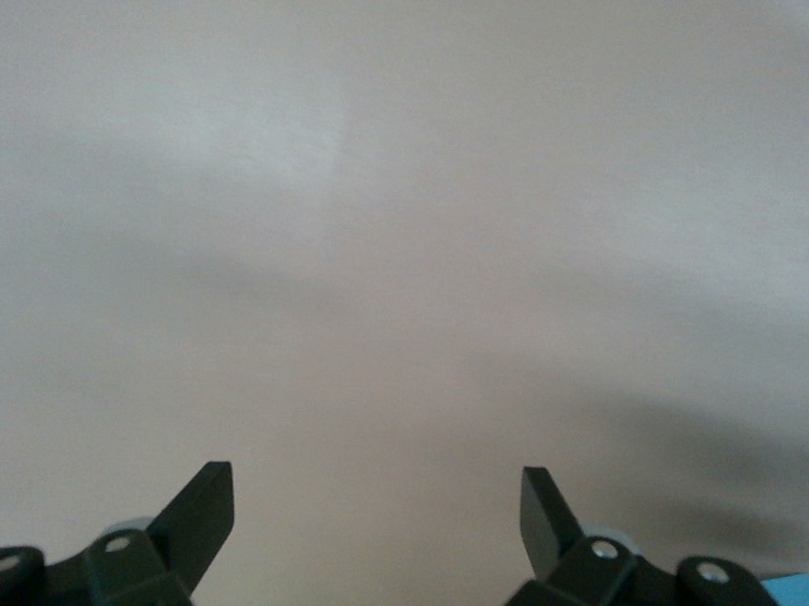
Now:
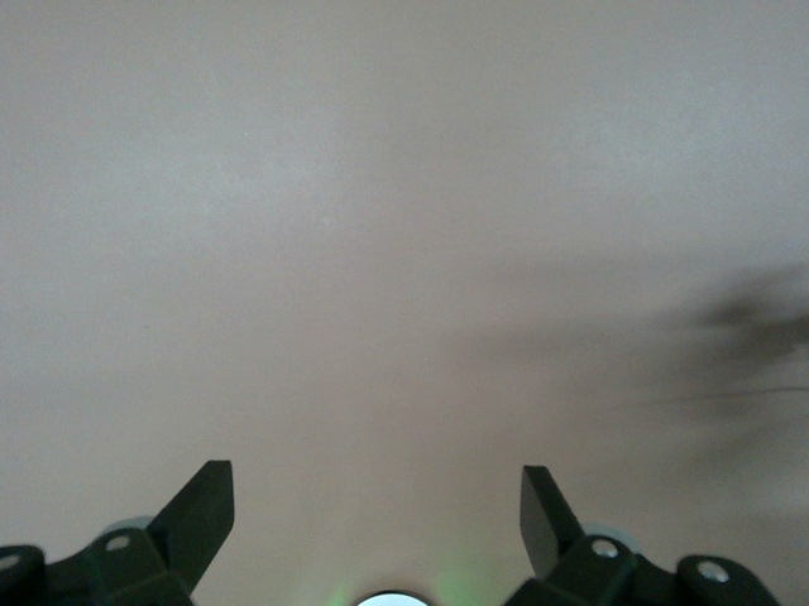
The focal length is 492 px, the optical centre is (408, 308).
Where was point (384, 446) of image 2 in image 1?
hidden
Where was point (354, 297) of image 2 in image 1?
[183, 352]
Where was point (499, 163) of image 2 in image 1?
[396, 254]
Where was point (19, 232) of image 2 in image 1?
out of view
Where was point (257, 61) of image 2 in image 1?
[141, 36]
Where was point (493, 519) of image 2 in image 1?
out of view
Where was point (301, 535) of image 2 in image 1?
hidden
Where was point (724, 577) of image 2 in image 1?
on the gripper
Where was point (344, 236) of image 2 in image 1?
[189, 278]
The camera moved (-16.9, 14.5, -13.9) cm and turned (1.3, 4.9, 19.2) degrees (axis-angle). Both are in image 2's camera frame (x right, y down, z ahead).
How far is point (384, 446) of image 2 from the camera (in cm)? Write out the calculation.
Match in image 1: hidden, so can't triangulate
Depth ≈ 63.5 cm
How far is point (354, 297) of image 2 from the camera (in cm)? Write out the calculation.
Match in image 1: (183, 352)
Lens distortion: small
Without the rotation = (183, 352) rotated by (-1.3, -4.9, -19.2) degrees = (160, 447)
Shift in x = 160 - 354 = -194 px
Pixels from centre = 160 - 408 = -248 px
Depth = (focal length × move right - pixels from centre × move ahead) / shift = (492 × (-16.9) - (-248) × (-13.9)) / (-194) = (-8314.8 - 3447.2) / (-194) = -11762 / (-194) = 60.6 cm
